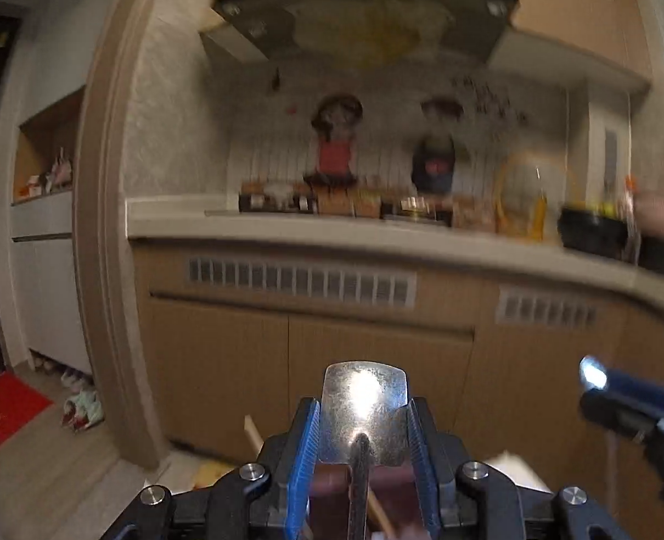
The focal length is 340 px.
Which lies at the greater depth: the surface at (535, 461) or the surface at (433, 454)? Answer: the surface at (535, 461)
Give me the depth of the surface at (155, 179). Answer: 936 millimetres
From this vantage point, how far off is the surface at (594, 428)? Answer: 644 millimetres
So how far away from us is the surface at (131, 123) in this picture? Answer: 776 millimetres
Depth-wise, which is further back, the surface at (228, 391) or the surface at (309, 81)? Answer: the surface at (309, 81)
